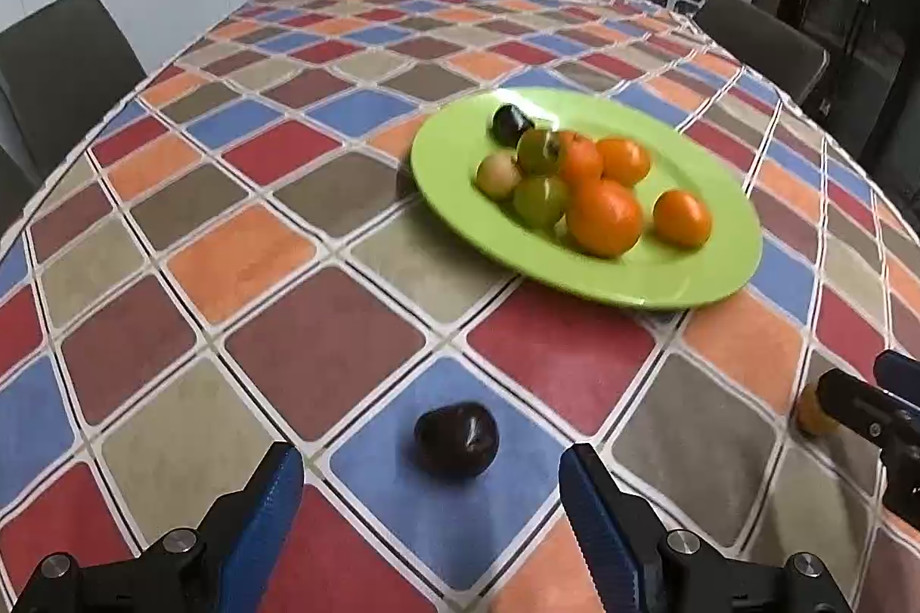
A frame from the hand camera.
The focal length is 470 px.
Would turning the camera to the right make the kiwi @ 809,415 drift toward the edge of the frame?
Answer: no
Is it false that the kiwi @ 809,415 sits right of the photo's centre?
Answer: no
